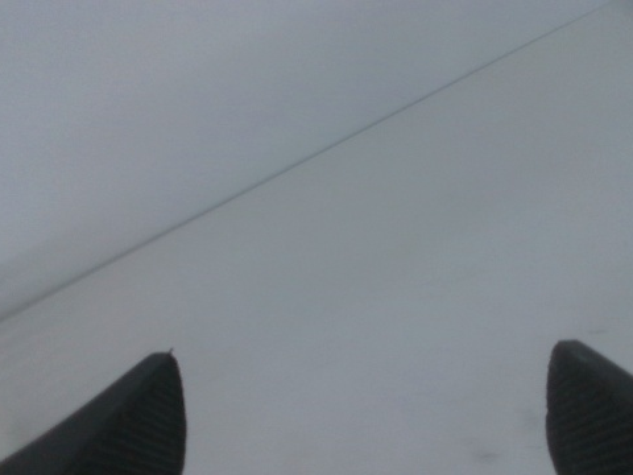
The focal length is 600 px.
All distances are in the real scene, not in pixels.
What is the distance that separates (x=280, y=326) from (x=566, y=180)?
13.64 inches

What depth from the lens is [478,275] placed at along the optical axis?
1.936 feet

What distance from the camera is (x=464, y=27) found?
67.8 centimetres

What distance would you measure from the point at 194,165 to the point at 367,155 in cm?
20.6

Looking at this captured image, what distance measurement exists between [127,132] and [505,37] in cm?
47.1

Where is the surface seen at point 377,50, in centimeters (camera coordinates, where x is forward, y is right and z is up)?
(63.3, 6.5, 19.8)

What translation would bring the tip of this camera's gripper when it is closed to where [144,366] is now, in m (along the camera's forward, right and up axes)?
(-0.009, -0.041, 0.008)

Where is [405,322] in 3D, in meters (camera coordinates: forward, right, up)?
(0.567, 0.085, -0.081)

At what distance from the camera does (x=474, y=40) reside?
704mm

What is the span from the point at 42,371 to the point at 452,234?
0.42 meters

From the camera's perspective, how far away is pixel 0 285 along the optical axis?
590mm

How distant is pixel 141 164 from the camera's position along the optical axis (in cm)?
57.3

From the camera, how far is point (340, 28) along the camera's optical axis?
23.03 inches

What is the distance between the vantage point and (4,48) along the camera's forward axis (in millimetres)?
424

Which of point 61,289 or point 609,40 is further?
point 609,40

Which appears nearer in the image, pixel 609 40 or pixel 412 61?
pixel 412 61

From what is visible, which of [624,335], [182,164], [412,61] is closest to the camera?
[624,335]

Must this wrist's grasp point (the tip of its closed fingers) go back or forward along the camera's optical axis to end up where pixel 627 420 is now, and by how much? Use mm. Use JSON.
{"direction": "back", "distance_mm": 32}

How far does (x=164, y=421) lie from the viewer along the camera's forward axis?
0.354 ft

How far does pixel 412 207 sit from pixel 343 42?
0.614 feet

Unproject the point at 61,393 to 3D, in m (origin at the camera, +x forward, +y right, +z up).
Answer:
(0.565, -0.234, -0.144)

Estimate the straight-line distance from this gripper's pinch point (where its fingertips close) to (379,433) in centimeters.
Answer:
40.9

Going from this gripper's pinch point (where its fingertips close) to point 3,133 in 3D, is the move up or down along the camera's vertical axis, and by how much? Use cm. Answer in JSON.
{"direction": "up", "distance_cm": 11.1}

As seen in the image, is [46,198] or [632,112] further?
[632,112]

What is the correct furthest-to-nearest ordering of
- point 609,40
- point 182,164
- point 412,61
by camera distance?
point 609,40 → point 412,61 → point 182,164

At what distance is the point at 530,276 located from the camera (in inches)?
22.83

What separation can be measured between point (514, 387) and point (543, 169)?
0.857 feet
